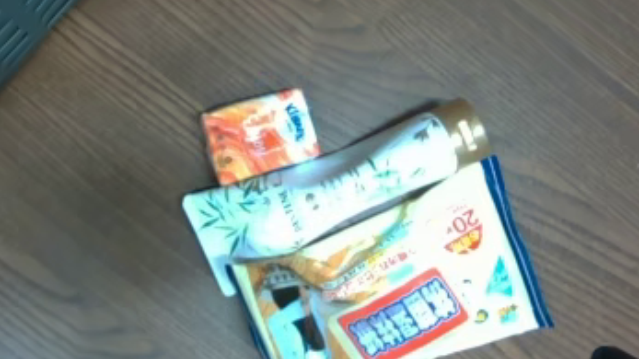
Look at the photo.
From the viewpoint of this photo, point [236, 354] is 43.8 centimetres away.
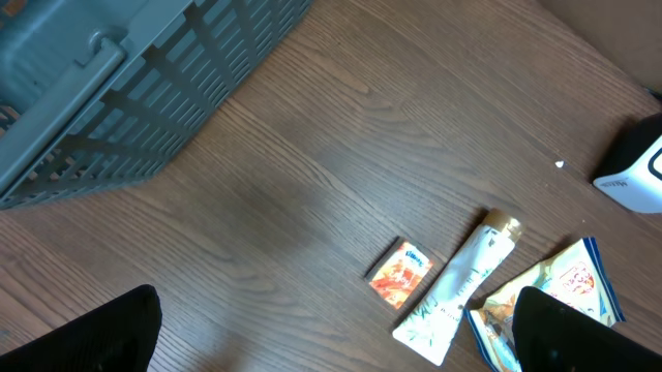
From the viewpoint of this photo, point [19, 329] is 40.6 centimetres away.
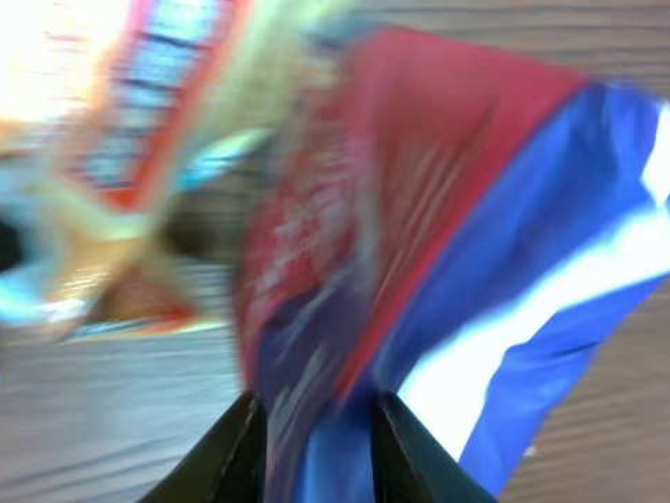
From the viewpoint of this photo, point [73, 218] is 12.7 centimetres away.
